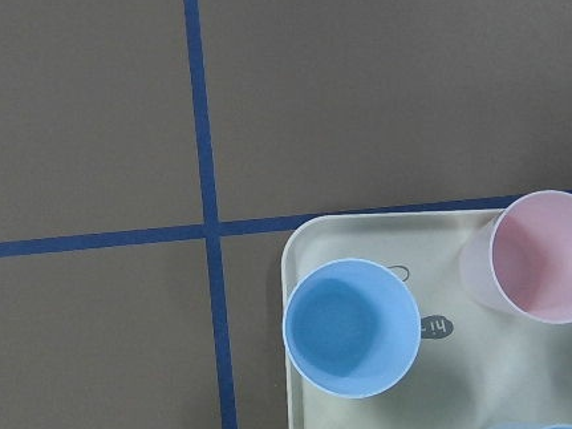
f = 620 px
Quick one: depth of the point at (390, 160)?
I'd say 439 mm.
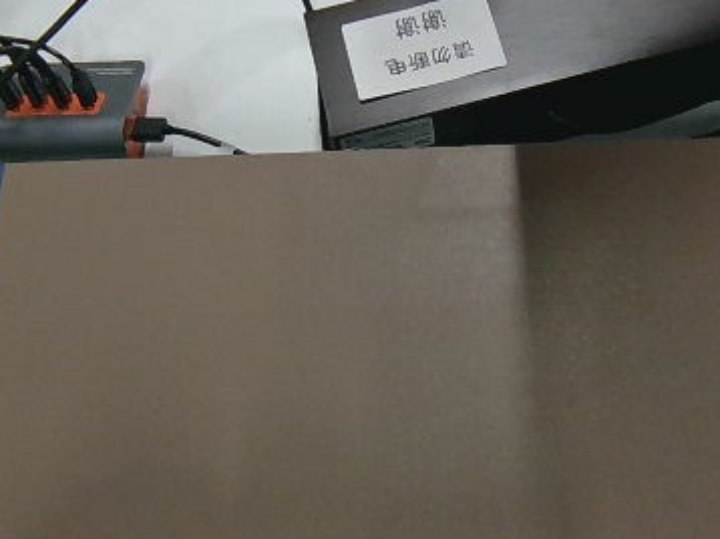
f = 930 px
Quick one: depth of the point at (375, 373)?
I'd say 400 mm.
